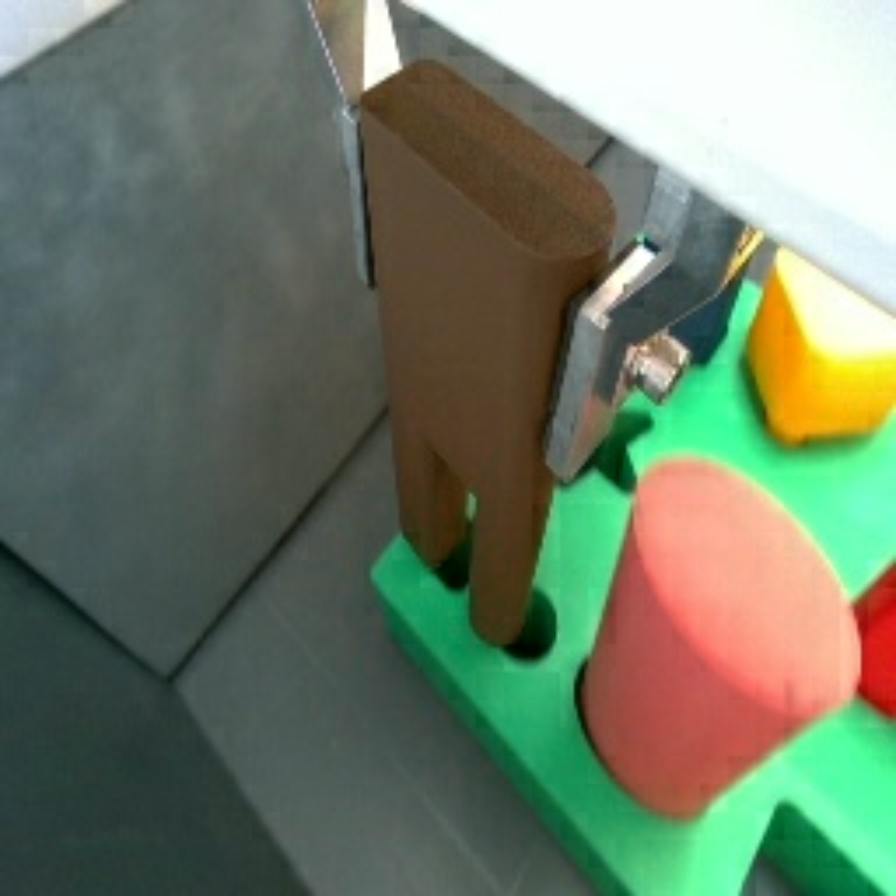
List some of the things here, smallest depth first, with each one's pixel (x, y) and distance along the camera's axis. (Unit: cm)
1. pink cylinder: [726, 631]; 11.7 cm
2. red block: [876, 614]; 18.2 cm
3. green board: [820, 806]; 18.7 cm
4. yellow block: [820, 355]; 21.3 cm
5. dark blue block: [701, 330]; 26.3 cm

